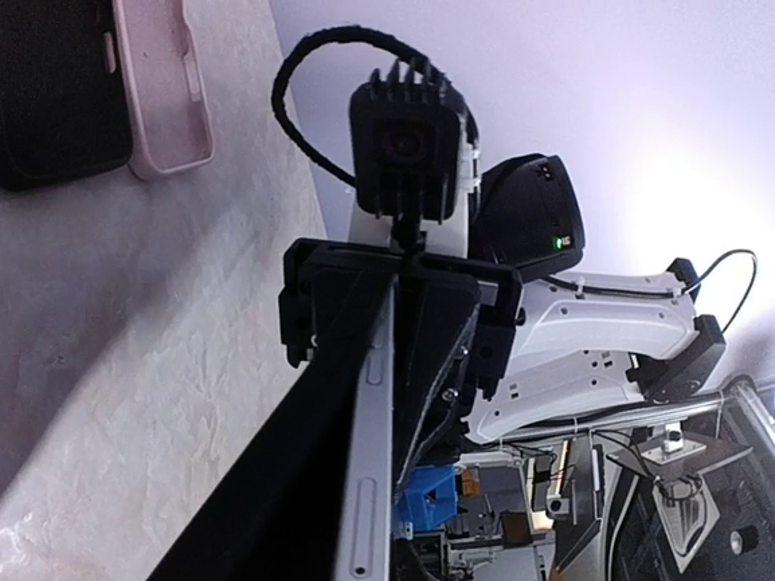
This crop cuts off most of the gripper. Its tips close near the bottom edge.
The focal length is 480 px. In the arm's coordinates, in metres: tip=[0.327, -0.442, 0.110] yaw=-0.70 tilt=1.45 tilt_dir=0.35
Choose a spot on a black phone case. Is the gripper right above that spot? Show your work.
Black phone case: pixel (47, 90)
Spot straight below the gripper: (31, 535)
Offset right in the image ≈ -0.067 m (measured parallel to the ground, though from here the point appears right of the landing spot)
Offset up in the image ≈ 0.134 m
Image right, in the arm's axes = (cos(yaw), sin(yaw)) = (cos(-0.70), sin(-0.70)) = (0.765, -0.644)
Image up, in the arm's axes = (-sin(yaw), cos(yaw)) = (0.644, 0.765)
Move = offset right · image right + offset up · image up = -0.067 · (0.765, -0.644) + 0.134 · (0.644, 0.765) = (0.035, 0.146) m
Target = tip + move = (0.327, -0.442) + (0.035, 0.146) = (0.362, -0.296) m
Distance to move = √(0.035² + 0.146²) = 0.150 m
Lined up (within 0.02 m)? 0.150 ≥ 0.02, so no
